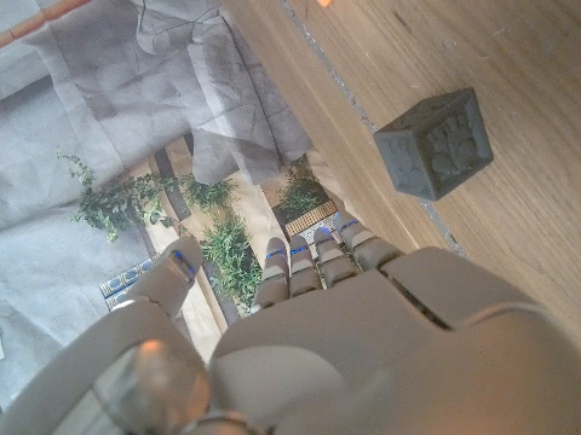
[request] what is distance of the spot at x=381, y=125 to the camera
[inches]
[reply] Around 12.4 in.
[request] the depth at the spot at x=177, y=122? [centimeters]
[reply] Around 65.4 cm.
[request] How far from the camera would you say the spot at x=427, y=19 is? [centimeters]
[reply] Around 19.0 cm.
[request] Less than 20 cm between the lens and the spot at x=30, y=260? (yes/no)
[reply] No.
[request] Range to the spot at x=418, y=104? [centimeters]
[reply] Around 22.9 cm.
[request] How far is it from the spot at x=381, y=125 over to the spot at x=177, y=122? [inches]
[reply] Around 20.4 in.
